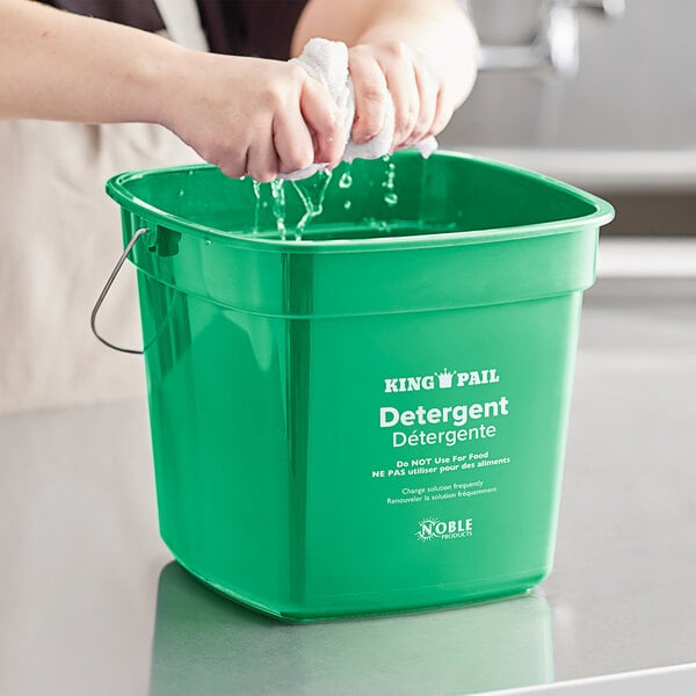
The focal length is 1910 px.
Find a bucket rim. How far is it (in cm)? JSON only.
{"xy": [367, 244], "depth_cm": 96.1}
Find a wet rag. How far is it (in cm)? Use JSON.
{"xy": [343, 95], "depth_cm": 102.5}
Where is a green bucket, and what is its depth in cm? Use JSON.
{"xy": [361, 379], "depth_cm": 99.2}
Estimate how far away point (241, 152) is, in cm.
100.7
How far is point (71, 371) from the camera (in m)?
1.35
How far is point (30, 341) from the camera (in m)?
1.33
